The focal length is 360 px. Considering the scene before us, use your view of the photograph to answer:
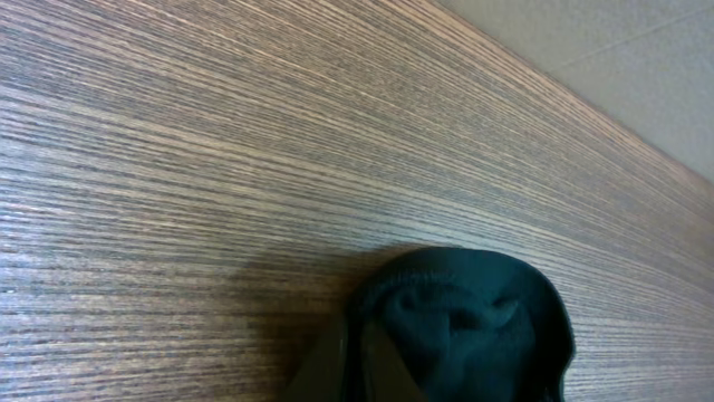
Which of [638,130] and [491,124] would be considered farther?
[638,130]

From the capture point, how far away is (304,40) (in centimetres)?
13.0

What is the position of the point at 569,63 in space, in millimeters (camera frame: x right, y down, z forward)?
(122, -80, 206)

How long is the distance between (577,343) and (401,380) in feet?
0.58

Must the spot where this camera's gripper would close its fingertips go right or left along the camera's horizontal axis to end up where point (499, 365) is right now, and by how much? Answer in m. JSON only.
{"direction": "right", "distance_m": 0.058}

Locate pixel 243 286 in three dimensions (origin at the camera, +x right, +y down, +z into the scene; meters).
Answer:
(-0.033, 0.025, 0.106)

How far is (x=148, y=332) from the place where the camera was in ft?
0.30

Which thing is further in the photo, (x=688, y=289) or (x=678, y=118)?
(x=688, y=289)

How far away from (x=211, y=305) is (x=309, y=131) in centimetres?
6.4

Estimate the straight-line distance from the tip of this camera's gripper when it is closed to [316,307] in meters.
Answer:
0.03

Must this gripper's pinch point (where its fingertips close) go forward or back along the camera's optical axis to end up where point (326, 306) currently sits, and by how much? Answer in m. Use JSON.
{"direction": "forward", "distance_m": 0.023}

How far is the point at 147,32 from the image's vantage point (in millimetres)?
103

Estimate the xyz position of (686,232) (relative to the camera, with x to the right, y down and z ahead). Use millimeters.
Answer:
(278, 26, 303)

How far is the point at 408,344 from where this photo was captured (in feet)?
0.41

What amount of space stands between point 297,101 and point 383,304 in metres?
0.07

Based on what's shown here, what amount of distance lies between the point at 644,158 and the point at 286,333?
30.6 centimetres

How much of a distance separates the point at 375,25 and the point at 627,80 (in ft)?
0.55

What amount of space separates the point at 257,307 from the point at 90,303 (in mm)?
41

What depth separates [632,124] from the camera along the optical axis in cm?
26.3

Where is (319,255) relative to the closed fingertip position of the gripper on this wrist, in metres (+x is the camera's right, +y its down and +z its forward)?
(-0.012, -0.016, 0.025)

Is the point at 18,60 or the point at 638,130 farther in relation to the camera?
the point at 638,130

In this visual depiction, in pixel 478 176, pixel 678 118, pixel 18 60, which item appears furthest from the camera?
pixel 678 118

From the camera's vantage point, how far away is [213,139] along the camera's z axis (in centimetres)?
10.8

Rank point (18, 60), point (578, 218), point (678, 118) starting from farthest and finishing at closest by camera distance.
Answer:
point (678, 118) → point (578, 218) → point (18, 60)

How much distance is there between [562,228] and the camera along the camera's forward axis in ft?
0.66

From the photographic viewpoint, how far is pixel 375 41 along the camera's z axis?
0.486ft

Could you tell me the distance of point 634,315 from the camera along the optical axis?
231 mm
